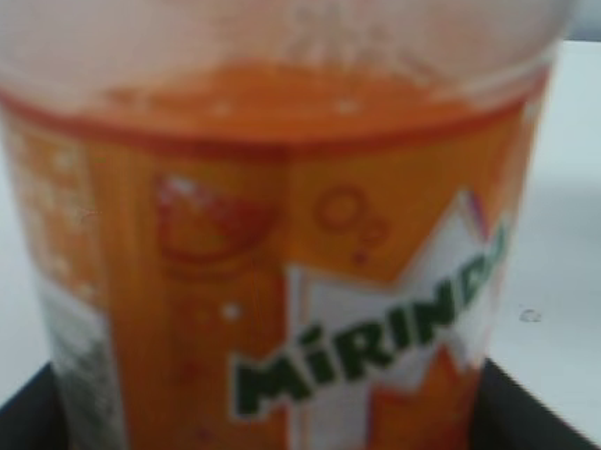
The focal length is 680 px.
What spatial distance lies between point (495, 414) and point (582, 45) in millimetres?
485

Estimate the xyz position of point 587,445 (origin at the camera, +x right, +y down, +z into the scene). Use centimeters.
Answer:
(3.5, 2.7, 8.9)

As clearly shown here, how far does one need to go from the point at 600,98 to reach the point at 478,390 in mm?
398

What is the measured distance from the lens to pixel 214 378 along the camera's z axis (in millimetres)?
74

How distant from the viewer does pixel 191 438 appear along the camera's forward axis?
76 millimetres

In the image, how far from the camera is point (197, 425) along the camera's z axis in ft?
0.247

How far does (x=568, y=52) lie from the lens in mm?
506

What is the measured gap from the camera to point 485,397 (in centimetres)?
9.9

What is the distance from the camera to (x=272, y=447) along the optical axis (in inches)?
2.98

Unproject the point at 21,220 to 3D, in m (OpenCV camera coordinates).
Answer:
(-0.129, -0.002, 0.310)

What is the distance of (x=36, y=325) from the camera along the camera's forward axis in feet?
0.854

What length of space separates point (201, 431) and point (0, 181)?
0.299 meters

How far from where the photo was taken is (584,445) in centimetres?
8.9

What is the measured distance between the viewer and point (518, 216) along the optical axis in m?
0.335

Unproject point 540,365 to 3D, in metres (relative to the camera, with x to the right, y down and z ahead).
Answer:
(0.087, 0.051, 0.262)

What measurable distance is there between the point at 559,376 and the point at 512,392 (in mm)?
173
